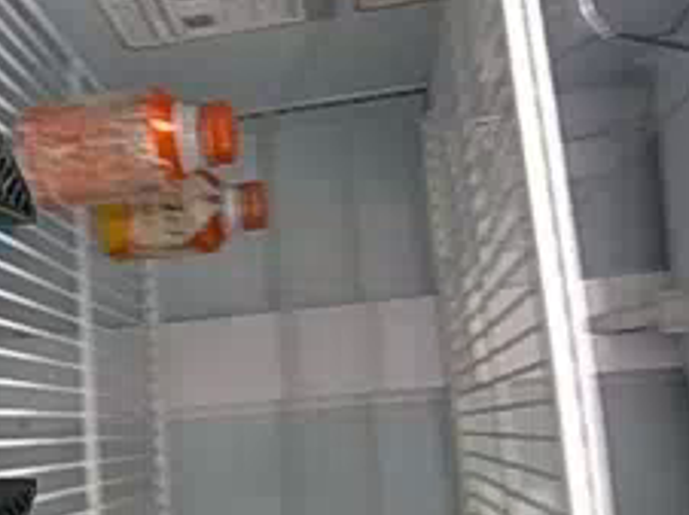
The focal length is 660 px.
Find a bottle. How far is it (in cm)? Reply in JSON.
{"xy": [111, 144], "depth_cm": 38.2}
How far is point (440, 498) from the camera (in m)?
0.607
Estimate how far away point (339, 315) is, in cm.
62.1
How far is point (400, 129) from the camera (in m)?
0.641
